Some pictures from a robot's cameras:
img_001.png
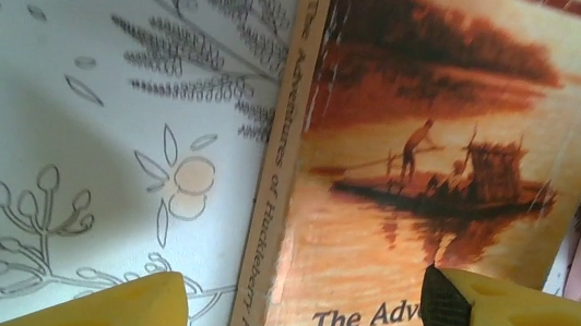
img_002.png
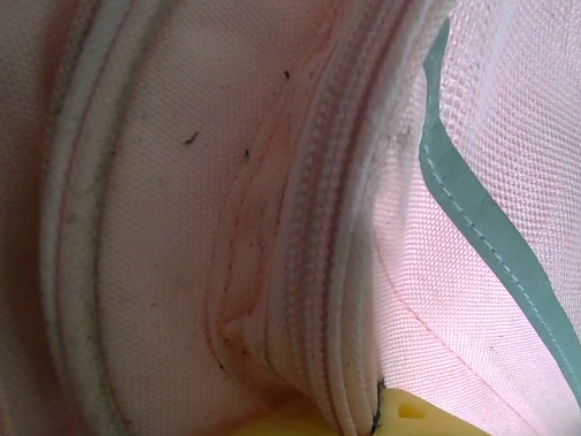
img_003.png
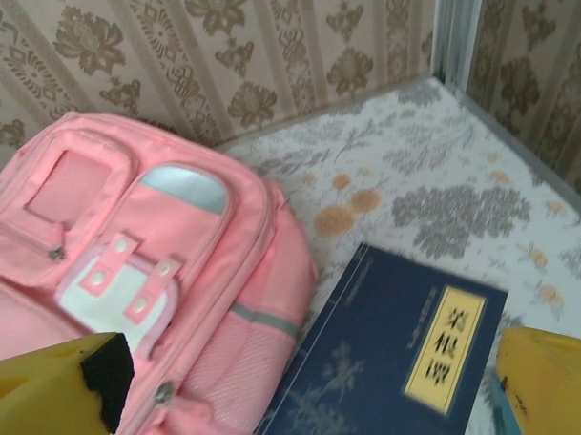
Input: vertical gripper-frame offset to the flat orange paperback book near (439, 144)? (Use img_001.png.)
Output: Just 1.8 centimeters up.
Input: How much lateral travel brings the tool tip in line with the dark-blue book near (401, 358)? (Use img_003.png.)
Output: For the dark-blue book near (401, 358): 7.0 centimeters right.
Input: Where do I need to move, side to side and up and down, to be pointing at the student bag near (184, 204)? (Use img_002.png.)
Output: I'd say 2.8 centimeters left and 4.7 centimeters up.
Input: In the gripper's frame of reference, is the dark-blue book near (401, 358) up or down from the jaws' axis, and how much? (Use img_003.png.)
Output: Moving 15.3 centimeters down aligns it.
